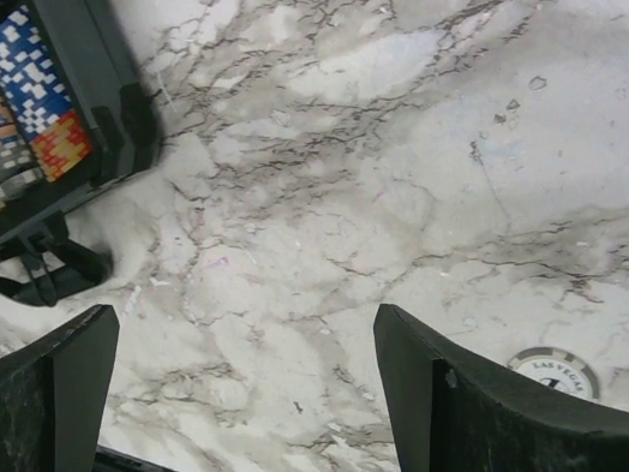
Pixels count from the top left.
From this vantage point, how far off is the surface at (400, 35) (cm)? 23.5 cm.
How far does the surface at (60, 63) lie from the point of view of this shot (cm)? 26.3 cm.
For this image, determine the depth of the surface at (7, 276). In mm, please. 444 mm.
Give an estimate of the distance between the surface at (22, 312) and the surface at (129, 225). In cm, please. 20.0 cm.
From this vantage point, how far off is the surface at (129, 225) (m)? 0.355 m.
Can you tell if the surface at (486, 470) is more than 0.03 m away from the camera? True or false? True.
